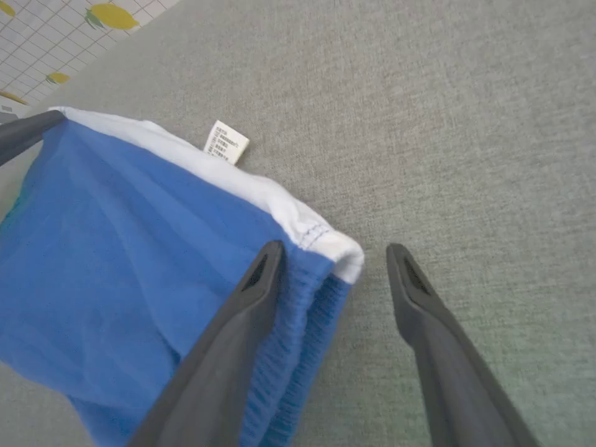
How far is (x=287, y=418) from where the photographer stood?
11.1cm

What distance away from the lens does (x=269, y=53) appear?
18.6cm

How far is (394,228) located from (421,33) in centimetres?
9.5

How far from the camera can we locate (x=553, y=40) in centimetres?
10.9

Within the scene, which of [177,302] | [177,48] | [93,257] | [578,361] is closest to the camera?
[578,361]

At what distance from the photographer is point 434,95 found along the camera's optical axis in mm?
126

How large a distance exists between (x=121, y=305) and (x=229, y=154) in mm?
102

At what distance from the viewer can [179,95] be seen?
0.722 ft

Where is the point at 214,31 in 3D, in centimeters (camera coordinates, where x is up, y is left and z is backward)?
(14.1, 6.1, -22.8)

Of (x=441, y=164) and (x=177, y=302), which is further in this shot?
(x=177, y=302)

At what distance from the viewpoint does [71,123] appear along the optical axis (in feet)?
0.873

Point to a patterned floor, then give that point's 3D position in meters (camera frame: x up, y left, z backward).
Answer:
(1,37), at (0.498, 0.794, -0.835)

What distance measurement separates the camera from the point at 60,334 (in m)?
0.194

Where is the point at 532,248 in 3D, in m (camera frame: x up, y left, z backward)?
(-0.008, -0.078, -0.096)

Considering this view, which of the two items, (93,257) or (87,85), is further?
(87,85)

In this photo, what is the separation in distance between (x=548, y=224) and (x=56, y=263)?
0.280 meters

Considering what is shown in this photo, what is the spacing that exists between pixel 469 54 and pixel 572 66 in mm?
38

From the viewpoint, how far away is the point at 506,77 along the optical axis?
0.373ft
